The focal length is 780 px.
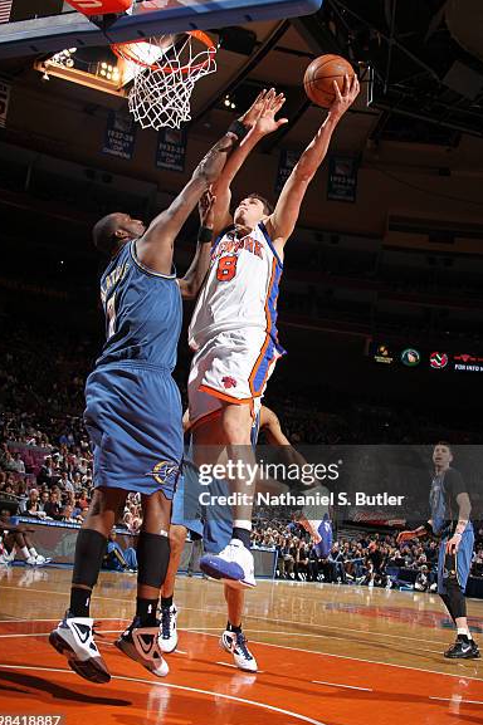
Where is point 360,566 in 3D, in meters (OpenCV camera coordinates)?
(3.19, 5.47, 21.08)

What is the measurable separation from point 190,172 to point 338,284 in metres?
6.55

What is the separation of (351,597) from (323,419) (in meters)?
14.6

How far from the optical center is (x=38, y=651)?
14.7 ft

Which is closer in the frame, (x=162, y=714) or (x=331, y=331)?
(x=162, y=714)

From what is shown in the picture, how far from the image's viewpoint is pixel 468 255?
2773 centimetres

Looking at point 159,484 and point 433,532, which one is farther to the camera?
point 433,532

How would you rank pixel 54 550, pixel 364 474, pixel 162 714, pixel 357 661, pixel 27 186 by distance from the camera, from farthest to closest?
pixel 364 474 → pixel 27 186 → pixel 54 550 → pixel 357 661 → pixel 162 714

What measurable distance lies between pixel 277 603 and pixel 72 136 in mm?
17801

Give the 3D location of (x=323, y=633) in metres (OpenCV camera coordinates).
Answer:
(0.79, 2.60, 7.52)

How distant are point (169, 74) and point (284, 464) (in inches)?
198

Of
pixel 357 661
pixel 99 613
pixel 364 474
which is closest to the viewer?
pixel 357 661

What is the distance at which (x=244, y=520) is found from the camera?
3.98 m

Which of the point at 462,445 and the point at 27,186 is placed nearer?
the point at 27,186

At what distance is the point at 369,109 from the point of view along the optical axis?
22.5 metres

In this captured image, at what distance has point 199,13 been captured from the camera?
4363 millimetres

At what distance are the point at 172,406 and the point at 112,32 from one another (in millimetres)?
2366

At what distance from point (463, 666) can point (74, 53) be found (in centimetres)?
1274

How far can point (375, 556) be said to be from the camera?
21.7 meters

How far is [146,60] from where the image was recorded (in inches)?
300

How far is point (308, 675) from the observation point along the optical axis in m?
4.78

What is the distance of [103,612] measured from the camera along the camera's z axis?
6.88 metres

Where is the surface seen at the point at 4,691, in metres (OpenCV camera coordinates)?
(-0.98, 1.37, 3.27)
